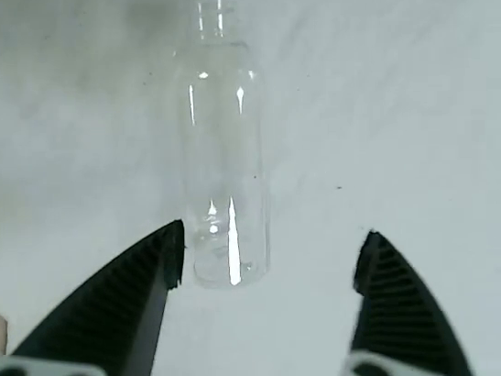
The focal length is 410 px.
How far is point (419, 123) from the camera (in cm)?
23.2
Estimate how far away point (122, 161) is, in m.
0.19
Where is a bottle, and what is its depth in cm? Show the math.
Pixel: (219, 88)
Opposite edges: (181, 143), (260, 138)
Size in pixels = √((260 - 181)² + (143 - 138)²) = 79 px
True size ≈ 4.0 cm
Distance = focal length × true size / size in pixels = 410 × 4.0 / 79 = 20.8 cm
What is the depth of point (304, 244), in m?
0.23
